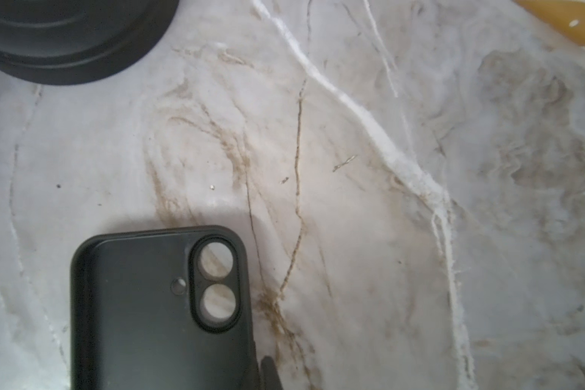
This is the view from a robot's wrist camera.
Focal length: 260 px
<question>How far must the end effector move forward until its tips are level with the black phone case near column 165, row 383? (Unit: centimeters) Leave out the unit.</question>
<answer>0.9</answer>
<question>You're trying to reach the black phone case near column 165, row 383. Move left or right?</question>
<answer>left</answer>
